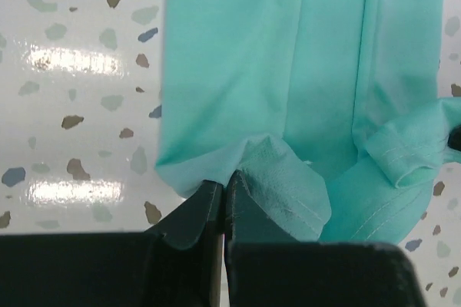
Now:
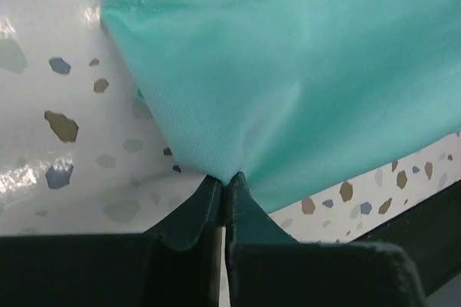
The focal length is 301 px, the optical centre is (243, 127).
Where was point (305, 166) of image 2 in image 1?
hidden
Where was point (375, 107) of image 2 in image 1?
hidden
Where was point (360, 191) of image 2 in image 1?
out of view
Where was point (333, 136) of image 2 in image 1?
hidden
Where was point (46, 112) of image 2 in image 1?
[146, 202]
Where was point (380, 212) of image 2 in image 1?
out of view
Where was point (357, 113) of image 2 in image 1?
hidden
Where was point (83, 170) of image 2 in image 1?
hidden
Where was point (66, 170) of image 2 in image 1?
hidden
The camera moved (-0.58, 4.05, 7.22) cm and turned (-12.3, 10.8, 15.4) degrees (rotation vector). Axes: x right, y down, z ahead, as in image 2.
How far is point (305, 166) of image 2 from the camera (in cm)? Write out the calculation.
In image 1: hidden, so can't triangulate
Estimated depth ≈ 15.9 cm
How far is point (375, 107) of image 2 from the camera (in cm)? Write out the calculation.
In image 1: hidden, so can't triangulate
Estimated depth ≈ 17.4 cm
